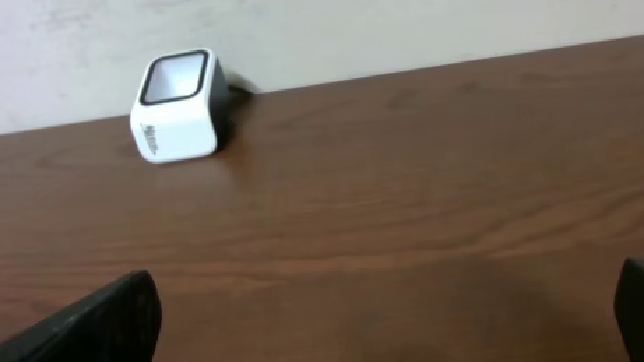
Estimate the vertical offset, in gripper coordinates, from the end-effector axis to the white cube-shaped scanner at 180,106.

3.6 inches down

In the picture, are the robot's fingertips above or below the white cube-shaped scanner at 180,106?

Below

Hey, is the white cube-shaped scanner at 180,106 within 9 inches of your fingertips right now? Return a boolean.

False

